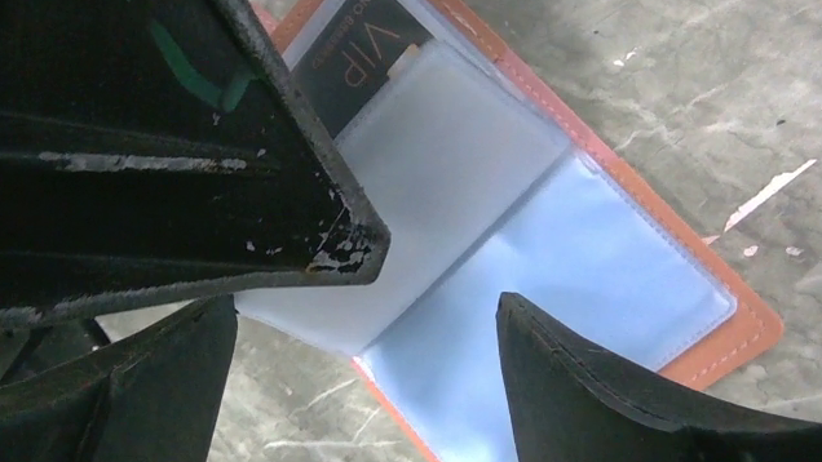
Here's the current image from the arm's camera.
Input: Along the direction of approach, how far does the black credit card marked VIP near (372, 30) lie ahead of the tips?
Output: 5.9 centimeters.
